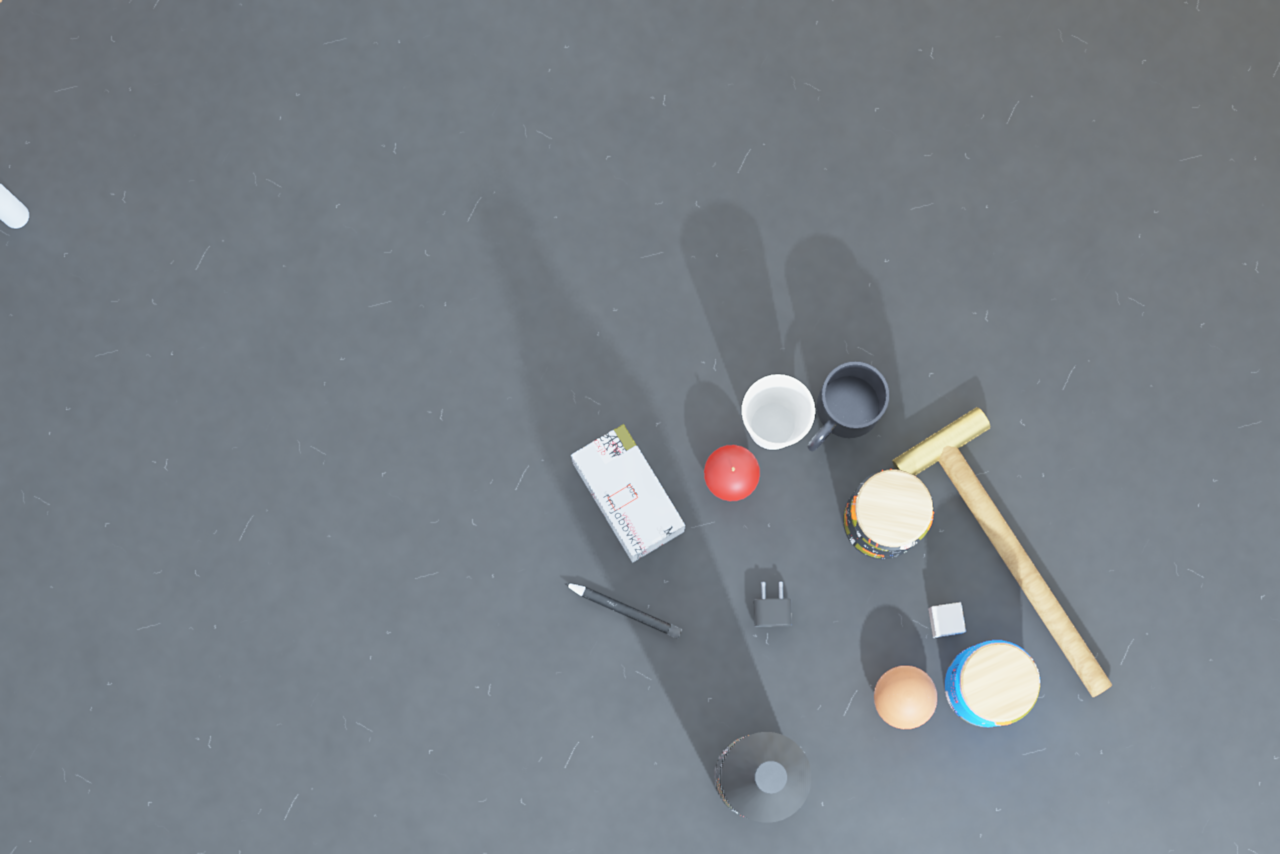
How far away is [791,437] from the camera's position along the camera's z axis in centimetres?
259.5

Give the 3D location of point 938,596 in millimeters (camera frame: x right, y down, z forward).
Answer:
(324, 184, 2589)

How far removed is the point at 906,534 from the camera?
246.7 cm

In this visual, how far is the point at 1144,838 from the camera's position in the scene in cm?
255.2

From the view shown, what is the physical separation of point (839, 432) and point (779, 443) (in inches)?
2.70

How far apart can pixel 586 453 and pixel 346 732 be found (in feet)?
1.306

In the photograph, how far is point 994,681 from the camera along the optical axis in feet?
8.086

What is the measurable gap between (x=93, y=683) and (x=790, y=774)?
791mm

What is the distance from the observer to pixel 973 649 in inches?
97.94

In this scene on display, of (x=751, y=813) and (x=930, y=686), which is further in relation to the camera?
(x=930, y=686)

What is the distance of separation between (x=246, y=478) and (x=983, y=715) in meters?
0.834

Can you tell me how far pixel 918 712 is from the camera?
2.511 m

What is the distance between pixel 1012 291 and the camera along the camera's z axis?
263.8cm

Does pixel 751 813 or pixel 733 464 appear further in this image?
pixel 733 464

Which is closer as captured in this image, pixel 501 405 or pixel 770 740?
pixel 770 740

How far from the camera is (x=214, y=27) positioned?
2680 millimetres

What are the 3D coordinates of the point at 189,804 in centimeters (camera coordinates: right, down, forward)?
(-48.3, 40.5, 255.6)
